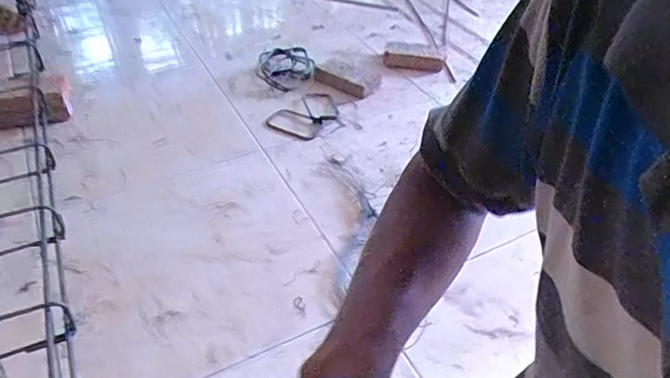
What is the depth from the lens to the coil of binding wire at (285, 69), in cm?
155.2
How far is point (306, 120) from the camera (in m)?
1.370
